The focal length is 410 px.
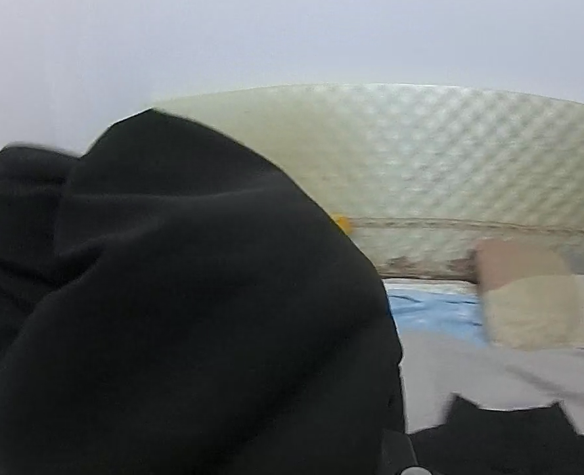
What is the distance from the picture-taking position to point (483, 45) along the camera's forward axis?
908 mm

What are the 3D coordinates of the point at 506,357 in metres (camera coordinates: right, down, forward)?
(0.404, 0.218, 0.658)

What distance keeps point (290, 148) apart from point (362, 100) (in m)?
0.230

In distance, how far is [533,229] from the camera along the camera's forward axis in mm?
955

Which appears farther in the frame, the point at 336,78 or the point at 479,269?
the point at 336,78

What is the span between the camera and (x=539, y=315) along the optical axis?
747 mm

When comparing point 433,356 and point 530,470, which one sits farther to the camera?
point 433,356

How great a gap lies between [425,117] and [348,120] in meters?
0.197

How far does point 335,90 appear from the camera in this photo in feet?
3.283

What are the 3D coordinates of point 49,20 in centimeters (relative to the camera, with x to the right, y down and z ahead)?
(-93.9, -86.1, 117.7)

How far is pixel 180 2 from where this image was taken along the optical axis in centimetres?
107.2

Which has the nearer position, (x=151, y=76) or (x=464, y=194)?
(x=464, y=194)

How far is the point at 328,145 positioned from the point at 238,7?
50.8 cm

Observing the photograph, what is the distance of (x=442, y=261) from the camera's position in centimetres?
105.6

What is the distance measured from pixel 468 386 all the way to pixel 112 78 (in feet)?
4.481

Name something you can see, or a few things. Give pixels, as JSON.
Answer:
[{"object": "sleeve", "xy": [169, 360]}]

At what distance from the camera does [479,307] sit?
2.870 feet

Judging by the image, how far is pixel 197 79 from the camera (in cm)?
114.5
